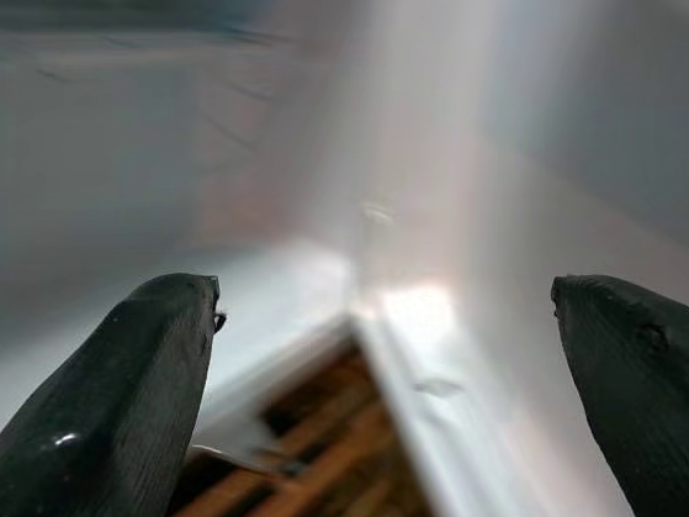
<question>Please verify whether the lens is less than 3.1 centimeters from the point at (133, 318). True or false?</question>
<answer>false</answer>
<question>which one is more distant the point at (181, 337) or the point at (21, 473)</question>
<answer>point at (181, 337)</answer>
<question>Distance of the point at (174, 381) from the lens in centimeters? Digits only.</question>
<answer>7.5</answer>
<question>If I drew a straight line from the point at (133, 417) to the point at (21, 473), how long would it be in centimeters? Digits only.</question>
<answer>1.2</answer>
<question>Checking: how far is the point at (181, 337) from the point at (168, 423) in centimeters? Digits only.</question>
<answer>1.3</answer>
<question>How far is the point at (174, 381) to the point at (133, 318) in centimeters? Digits only.</question>
<answer>1.1</answer>
<question>Does the gap between the lens and the point at (168, 423) exceed 5 centimeters? True or false?</question>
<answer>true</answer>
<question>From the camera, how far is the point at (115, 309) in centimeters? Digits only.</question>
<answer>7.6</answer>
